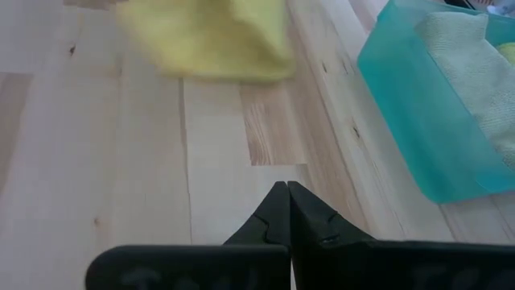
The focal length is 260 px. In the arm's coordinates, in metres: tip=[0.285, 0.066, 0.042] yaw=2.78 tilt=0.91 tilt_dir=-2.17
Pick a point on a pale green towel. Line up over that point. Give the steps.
Pale green towel: pixel (476, 68)
Spot straight below the gripper: (245, 224)
Offset right in the image ≈ 0.209 m
Offset up in the image ≈ 0.148 m
Image right, in the arm's axes = (cos(yaw), sin(yaw)) = (cos(2.78), sin(2.78)) = (-0.935, 0.354)
Image up, in the arm's axes = (-sin(yaw), cos(yaw)) = (-0.354, -0.935)
Move = offset right × image right + offset up × image up = 0.209 × (-0.935, 0.354) + 0.148 × (-0.354, -0.935) = (-0.248, -0.064) m
New position = tip + move = (0.285, 0.066) + (-0.248, -0.064) = (0.037, 0.002) m
Distance to move = √((-0.248)² + (-0.064)²) = 0.256 m
Lined up before the move (within 0.02 m)? 0.256 ≥ 0.02, so no
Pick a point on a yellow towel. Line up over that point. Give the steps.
Yellow towel: pixel (210, 39)
Spot straight below the gripper: (245, 224)
Offset right in the image ≈ -0.037 m
Offset up in the image ≈ 0.159 m
Image right, in the arm's axes = (cos(yaw), sin(yaw)) = (cos(2.78), sin(2.78)) = (-0.935, 0.354)
Image up, in the arm's axes = (-sin(yaw), cos(yaw)) = (-0.354, -0.935)
Move = offset right × image right + offset up × image up = -0.037 × (-0.935, 0.354) + 0.159 × (-0.354, -0.935) = (-0.022, -0.162) m
New position = tip + move = (0.285, 0.066) + (-0.022, -0.162) = (0.263, -0.096) m
Distance to move = √((-0.022)² + (-0.162)²) = 0.163 m
Lined up before the move (within 0.02 m)? 0.163 ≥ 0.02, so no
